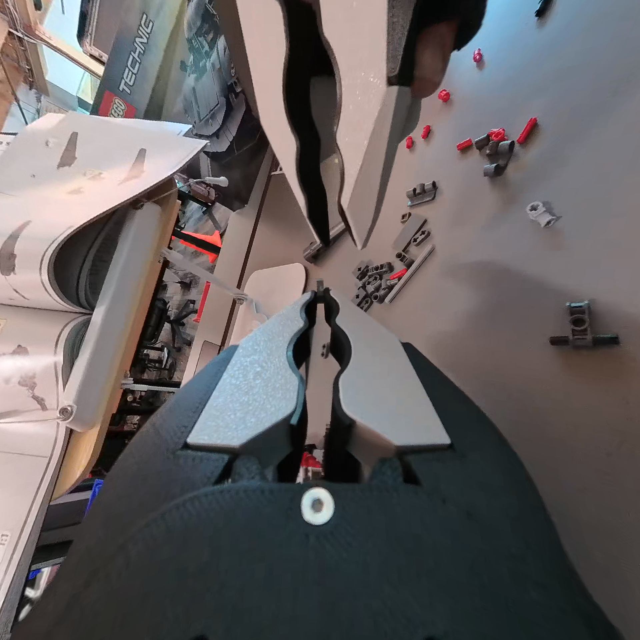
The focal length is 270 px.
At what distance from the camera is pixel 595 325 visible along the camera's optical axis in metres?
0.132

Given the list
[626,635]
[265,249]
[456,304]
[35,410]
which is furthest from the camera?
[265,249]

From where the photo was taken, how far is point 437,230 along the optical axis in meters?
0.211

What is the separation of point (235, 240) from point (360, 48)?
0.516 metres

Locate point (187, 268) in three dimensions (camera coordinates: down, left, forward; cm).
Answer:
(-6.2, 15.9, 32.1)

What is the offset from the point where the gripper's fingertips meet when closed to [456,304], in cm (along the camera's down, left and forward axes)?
(0.5, -9.4, 3.3)

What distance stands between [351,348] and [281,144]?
0.330 feet

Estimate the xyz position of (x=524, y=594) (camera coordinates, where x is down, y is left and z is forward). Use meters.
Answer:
(0.040, -0.030, 0.040)

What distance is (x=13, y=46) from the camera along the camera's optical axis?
4588mm

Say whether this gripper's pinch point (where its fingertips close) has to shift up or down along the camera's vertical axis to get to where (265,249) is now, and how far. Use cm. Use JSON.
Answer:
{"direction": "up", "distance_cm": 10.1}

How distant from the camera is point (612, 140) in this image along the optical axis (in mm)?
145

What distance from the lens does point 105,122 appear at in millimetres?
313

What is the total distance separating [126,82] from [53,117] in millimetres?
155

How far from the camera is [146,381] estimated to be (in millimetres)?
1773

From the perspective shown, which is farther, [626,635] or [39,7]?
[39,7]

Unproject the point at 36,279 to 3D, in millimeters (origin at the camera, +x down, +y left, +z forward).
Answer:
(-30, 207, 196)

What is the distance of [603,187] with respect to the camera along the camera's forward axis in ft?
0.468

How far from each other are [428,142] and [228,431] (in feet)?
0.926

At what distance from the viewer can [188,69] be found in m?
0.452

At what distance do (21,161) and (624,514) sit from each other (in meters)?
0.547

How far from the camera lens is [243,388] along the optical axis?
0.255 ft

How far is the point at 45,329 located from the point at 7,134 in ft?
0.931

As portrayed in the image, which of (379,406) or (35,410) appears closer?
(379,406)

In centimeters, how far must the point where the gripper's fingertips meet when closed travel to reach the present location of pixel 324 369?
13.1

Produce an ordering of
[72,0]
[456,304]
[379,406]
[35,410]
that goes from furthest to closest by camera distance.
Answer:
1. [72,0]
2. [35,410]
3. [456,304]
4. [379,406]

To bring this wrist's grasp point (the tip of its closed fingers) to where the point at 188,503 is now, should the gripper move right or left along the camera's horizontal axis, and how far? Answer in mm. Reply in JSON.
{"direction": "left", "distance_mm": 24}

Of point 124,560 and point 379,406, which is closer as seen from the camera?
point 124,560
